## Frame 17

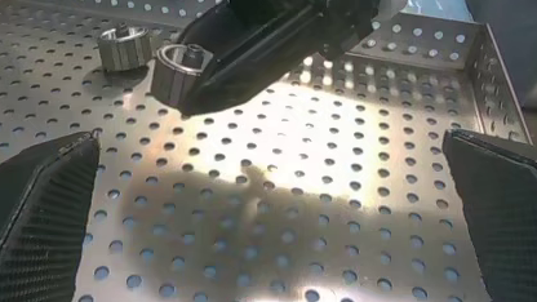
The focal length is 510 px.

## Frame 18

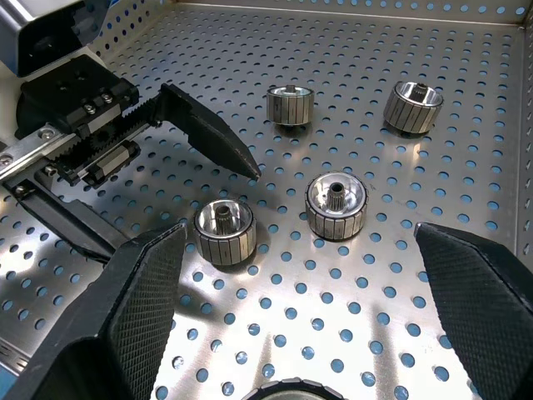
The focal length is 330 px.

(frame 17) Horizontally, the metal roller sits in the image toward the left.
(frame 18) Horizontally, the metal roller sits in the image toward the right.
